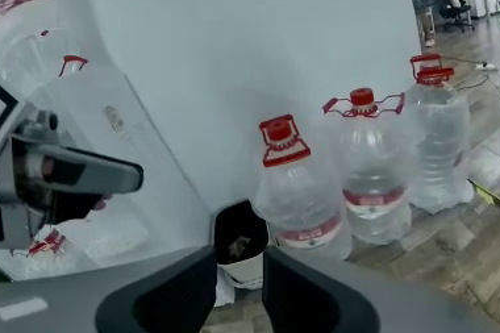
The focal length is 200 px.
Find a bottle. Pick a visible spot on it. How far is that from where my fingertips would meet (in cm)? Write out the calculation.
Where the fingertips would meet: at (231, 244), depth ≈ 10.7 cm
Bottle: at (299, 192), depth ≈ 46.6 cm
Forward = object depth - fingertip depth = 46.6 - 10.7 = 35.9 cm
Right of the fingertips ≈ 14.2 cm
Down from the fingertips ≈ 4.9 cm
Distance = √(forward² + right² + down²) = √(35.9² + 14.2² + 4.9²) = 38.9 cm
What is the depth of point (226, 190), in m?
0.73
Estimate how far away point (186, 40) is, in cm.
50.4
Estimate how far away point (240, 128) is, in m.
0.63
